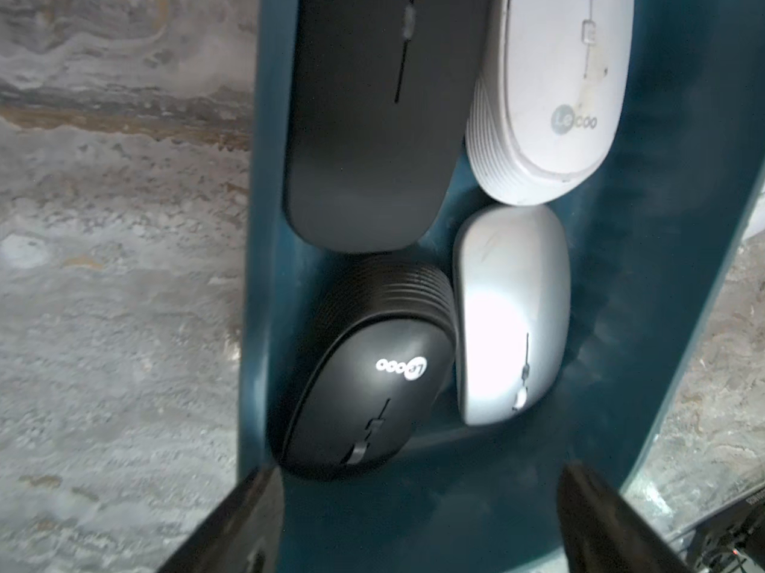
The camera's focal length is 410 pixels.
> As pictured, are the gripper fingers to the left or the right of the black mouse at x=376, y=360?
right
> Given the fingertips' 2 centimeters straight-line range, does the logo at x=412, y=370 lie out of range? Answer yes or no.
yes
> If we drive the gripper forward 3 centimeters, do the fingertips stop short of the point where they'd be even with the black mouse? Answer yes or no.
yes
